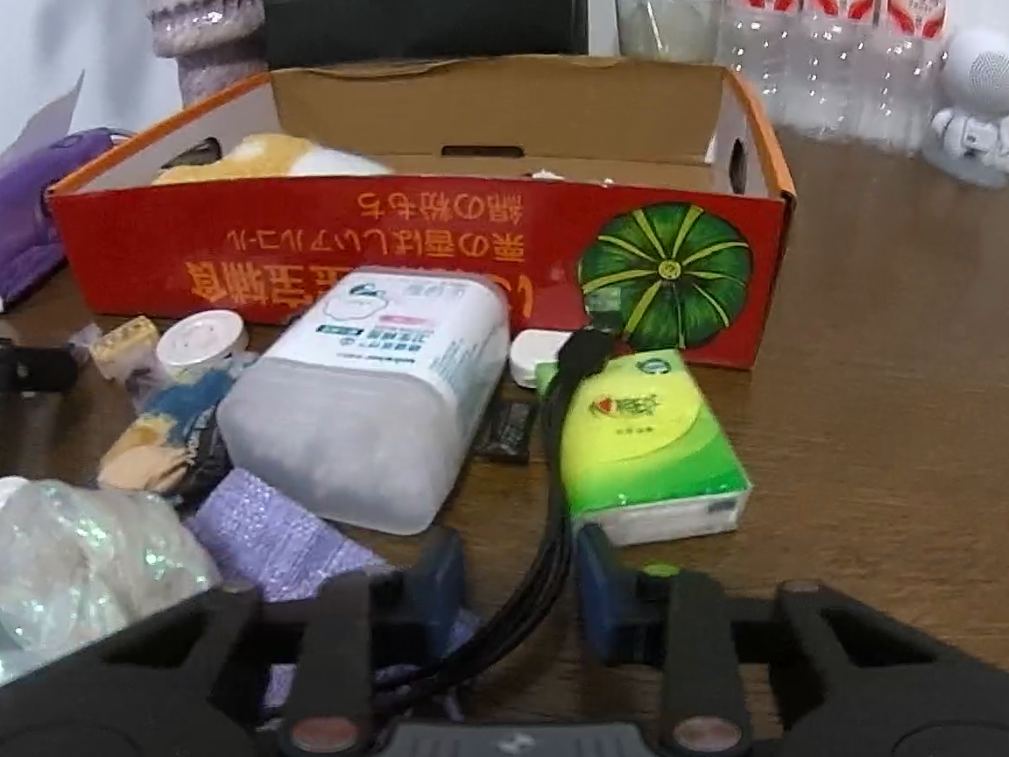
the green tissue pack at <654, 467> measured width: 4.9 centimeters
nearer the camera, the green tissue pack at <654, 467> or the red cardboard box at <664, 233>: The green tissue pack
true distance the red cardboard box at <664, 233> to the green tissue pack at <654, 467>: 8.3 centimeters
